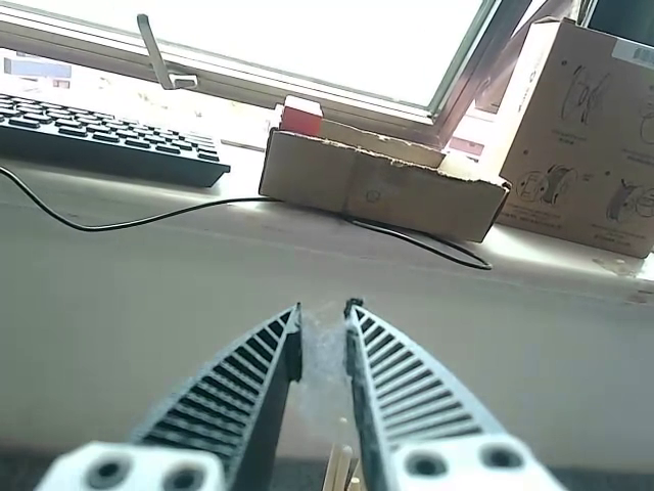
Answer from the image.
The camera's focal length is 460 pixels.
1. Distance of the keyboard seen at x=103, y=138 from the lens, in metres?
Depth: 0.309 m.
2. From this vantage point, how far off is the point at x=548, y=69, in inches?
Roughly 15.8 in from the viewpoint.
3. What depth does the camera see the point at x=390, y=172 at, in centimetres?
33.6 cm, roughly.
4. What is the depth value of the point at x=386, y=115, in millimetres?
The camera is 727 mm from the point at x=386, y=115.
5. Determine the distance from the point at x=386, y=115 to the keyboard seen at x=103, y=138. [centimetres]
~50.1 cm
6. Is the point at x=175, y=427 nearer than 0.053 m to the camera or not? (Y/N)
N
